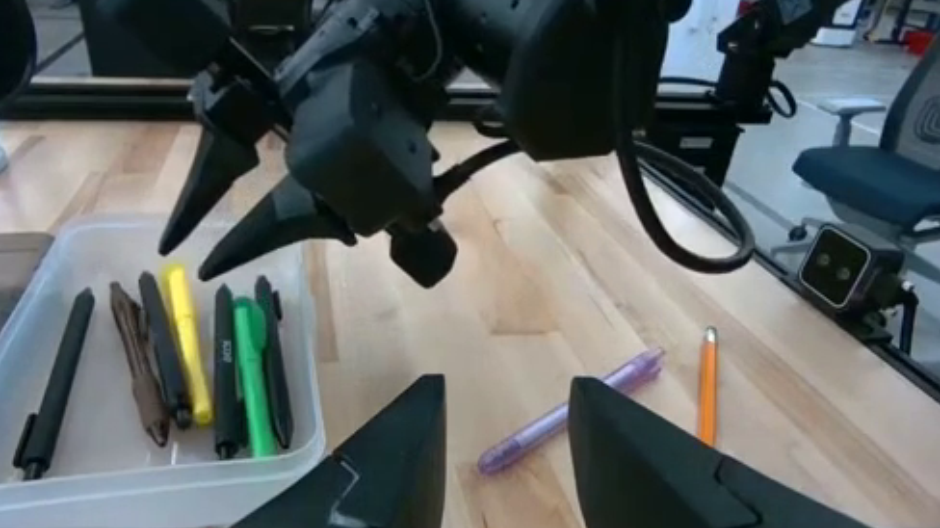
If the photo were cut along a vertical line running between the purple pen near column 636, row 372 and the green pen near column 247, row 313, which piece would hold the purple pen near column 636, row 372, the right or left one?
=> right
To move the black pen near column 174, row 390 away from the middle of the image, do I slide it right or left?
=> left
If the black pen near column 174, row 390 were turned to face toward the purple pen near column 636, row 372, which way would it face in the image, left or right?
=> right
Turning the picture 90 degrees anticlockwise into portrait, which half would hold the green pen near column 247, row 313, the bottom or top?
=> bottom
